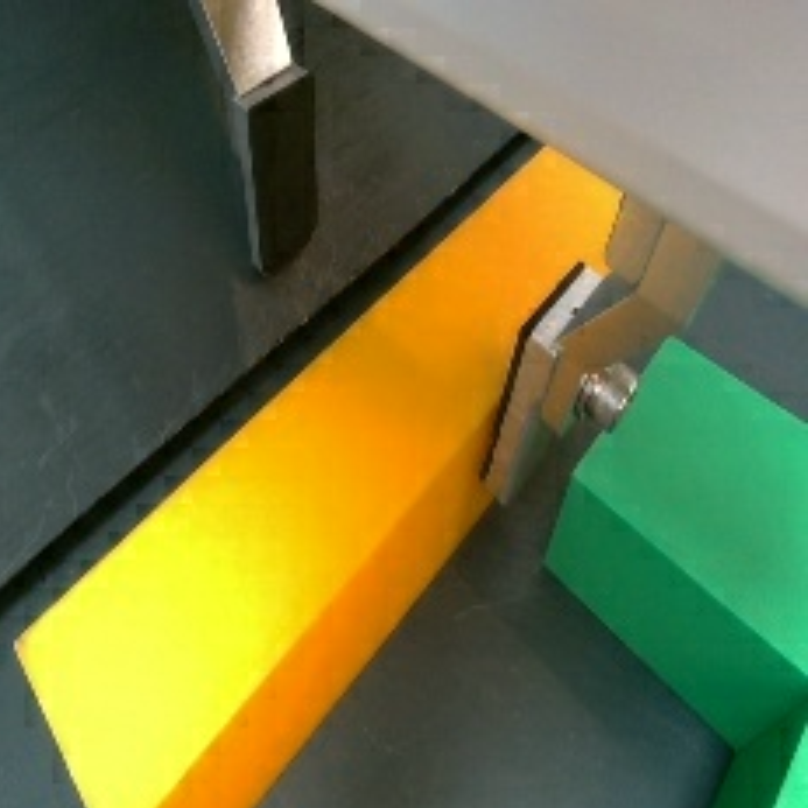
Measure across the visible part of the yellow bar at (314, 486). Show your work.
Real size ≈ 5.2 cm
Endpoints: (242, 430), (430, 576)
Apparent size = √((430 − 242)² + (576 − 430)²) = 238 px
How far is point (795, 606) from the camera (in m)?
0.100
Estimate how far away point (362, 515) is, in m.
0.107
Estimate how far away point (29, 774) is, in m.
0.123
